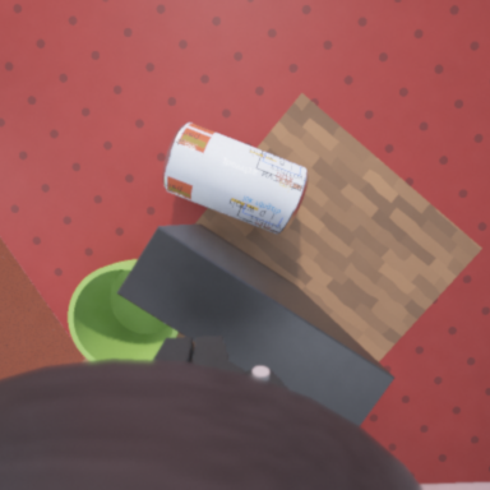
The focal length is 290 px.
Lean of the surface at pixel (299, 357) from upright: 90°
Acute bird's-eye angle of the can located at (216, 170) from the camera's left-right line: 22°
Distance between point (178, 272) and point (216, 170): 0.14m
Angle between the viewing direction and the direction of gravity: 5°
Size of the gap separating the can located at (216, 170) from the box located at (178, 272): 0.02m
